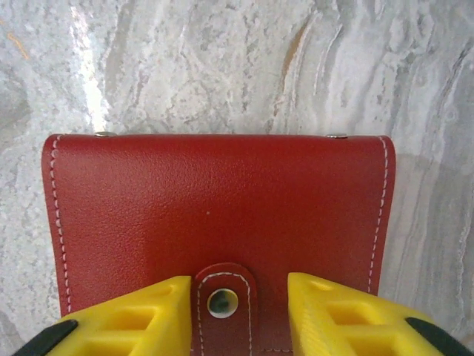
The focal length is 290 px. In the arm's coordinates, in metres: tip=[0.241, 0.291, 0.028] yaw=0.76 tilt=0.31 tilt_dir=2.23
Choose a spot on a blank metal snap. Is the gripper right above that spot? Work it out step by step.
Blank metal snap: at (223, 302)
Spot straight below the gripper: (241, 288)
Error right in the picture ≈ -0.006 m
Error up in the picture ≈ -0.001 m
Picture right, in the arm's axes = (cos(yaw), sin(yaw)) = (cos(0.76), sin(0.76)) = (0.725, 0.689)
Picture up, in the arm's axes = (-sin(yaw), cos(yaw)) = (-0.689, 0.725)
Move = error right * picture right + error up * picture up = -0.006 * (0.725, 0.689) + (-0.001) * (-0.689, 0.725) = (-0.004, -0.005) m
New position = tip + move = (0.241, 0.291) + (-0.004, -0.005) = (0.237, 0.286) m
Length of the move = sqrt((-0.004)^2 + (-0.005)^2) = 0.006 m
Lined up (within 0.02 m)? 0.006 < 0.02, so yes
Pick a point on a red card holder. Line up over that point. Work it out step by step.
Red card holder: at (235, 213)
Spot straight below the gripper: (241, 288)
Error right in the picture ≈ -0.001 m
Error up in the picture ≈ 0.026 m
Picture right, in the arm's axes = (cos(yaw), sin(yaw)) = (cos(0.76), sin(0.76)) = (0.725, 0.689)
Picture up, in the arm's axes = (-sin(yaw), cos(yaw)) = (-0.689, 0.725)
Move = error right * picture right + error up * picture up = -0.001 * (0.725, 0.689) + 0.026 * (-0.689, 0.725) = (-0.019, 0.018) m
New position = tip + move = (0.241, 0.291) + (-0.019, 0.018) = (0.222, 0.309) m
Length of the move = sqrt((-0.019)^2 + 0.018^2) = 0.026 m
Lined up already (within 0.02 m)? 0.026 >= 0.02, so no
